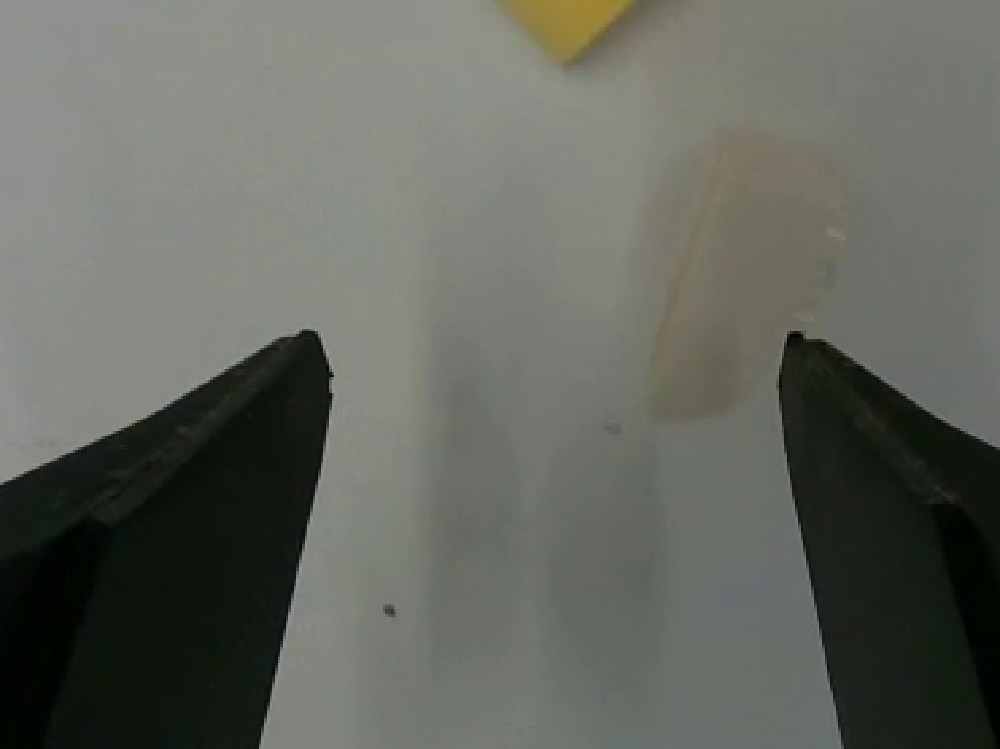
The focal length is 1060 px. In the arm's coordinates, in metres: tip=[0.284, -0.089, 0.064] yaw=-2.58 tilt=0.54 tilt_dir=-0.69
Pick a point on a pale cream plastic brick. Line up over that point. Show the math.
Pale cream plastic brick: pixel (737, 273)
Where the gripper would land: (620, 223)
Error right in the picture ≈ 0.022 m
Error up in the picture ≈ -0.009 m
Picture right, in the arm's axes = (cos(yaw), sin(yaw)) = (cos(-2.58), sin(-2.58)) = (-0.846, -0.533)
Picture up, in the arm's axes = (-sin(yaw), cos(yaw)) = (0.533, -0.846)
Move = error right · picture right + error up · picture up = 0.022 · (-0.846, -0.533) + (-0.009) · (0.533, -0.846) = (-0.023, -0.004) m
New position = tip + move = (0.284, -0.089) + (-0.023, -0.004) = (0.261, -0.093) m
Distance to move = √((-0.023)² + (-0.004)²) = 0.023 m
Lined up before moving (within 0.02 m)? 0.023 ≥ 0.02, so no
